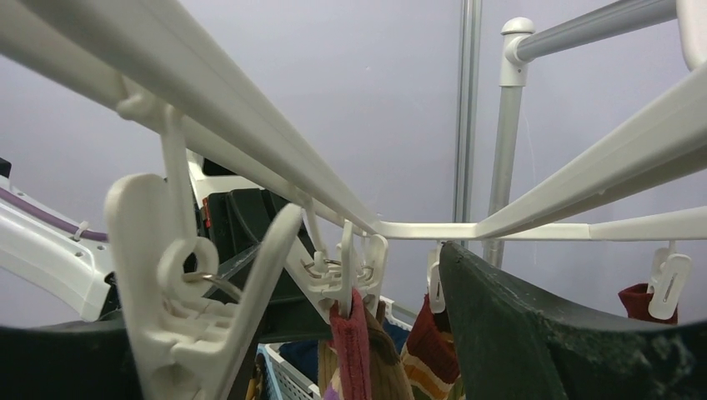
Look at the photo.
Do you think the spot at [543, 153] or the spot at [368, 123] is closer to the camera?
The spot at [543, 153].

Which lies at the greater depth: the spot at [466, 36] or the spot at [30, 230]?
The spot at [466, 36].

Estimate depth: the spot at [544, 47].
0.305 metres.

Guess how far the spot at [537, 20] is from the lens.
0.590 metres.

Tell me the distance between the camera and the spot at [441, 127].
0.781 metres.

